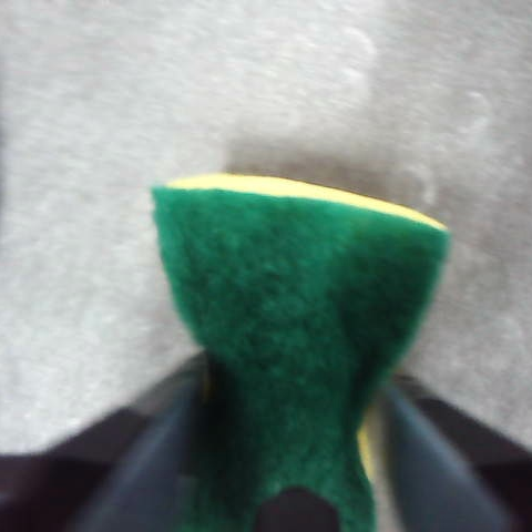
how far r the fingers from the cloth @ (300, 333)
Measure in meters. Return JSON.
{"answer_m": 0.029}
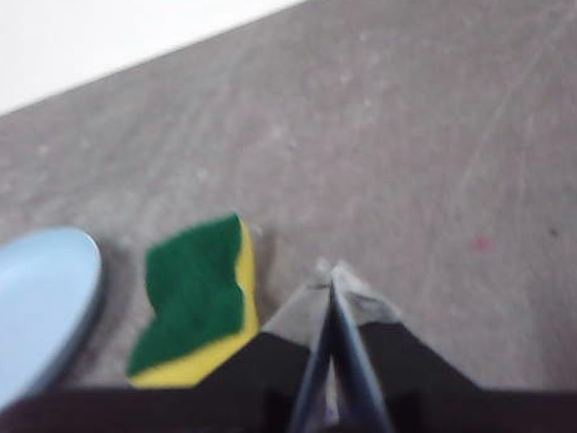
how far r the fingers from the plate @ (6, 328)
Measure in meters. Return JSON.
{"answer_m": 0.373}
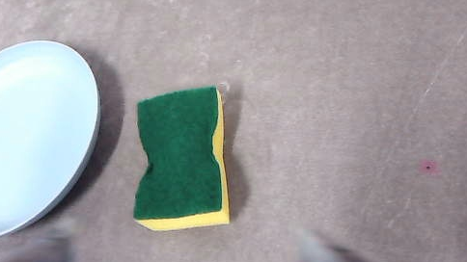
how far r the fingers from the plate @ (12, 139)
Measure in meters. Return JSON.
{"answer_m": 0.335}
